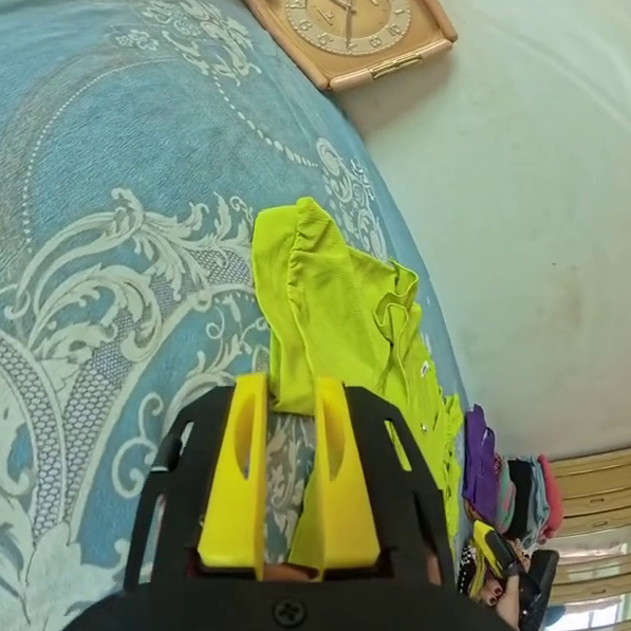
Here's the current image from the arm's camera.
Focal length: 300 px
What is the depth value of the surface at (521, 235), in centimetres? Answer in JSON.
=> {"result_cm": 86.0}
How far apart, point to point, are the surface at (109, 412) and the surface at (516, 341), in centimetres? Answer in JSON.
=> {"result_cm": 136.3}
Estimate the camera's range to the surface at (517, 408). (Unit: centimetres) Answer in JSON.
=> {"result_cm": 129.9}
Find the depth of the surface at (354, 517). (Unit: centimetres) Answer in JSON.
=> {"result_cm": 6.1}
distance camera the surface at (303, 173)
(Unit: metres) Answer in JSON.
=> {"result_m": 0.414}
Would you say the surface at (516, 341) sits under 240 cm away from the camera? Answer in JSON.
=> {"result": true}
